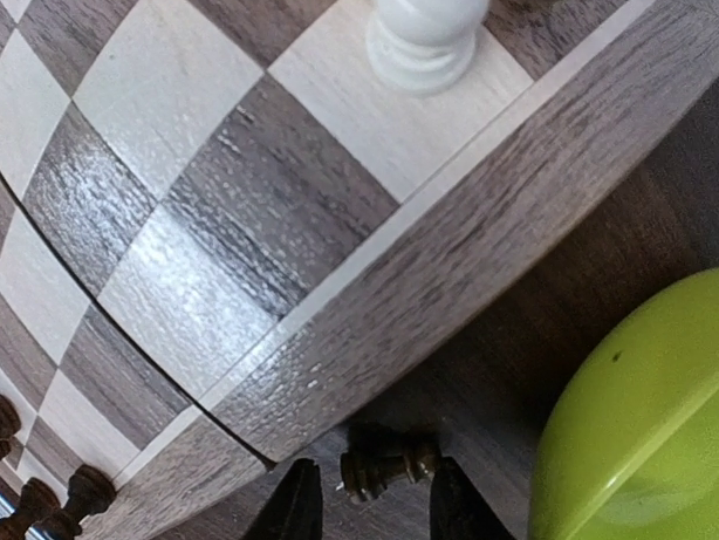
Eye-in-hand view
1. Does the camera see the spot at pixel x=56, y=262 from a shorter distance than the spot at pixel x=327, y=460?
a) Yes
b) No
a
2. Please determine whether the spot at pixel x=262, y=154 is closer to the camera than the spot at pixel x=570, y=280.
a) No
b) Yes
b
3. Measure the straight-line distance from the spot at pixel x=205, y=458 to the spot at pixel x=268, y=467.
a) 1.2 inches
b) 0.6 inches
b
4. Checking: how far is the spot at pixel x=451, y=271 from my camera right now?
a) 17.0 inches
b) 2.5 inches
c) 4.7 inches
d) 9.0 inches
b
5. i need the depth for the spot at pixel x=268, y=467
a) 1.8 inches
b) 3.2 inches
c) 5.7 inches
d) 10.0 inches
b
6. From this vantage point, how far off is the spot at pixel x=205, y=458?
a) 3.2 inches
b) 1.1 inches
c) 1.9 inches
a
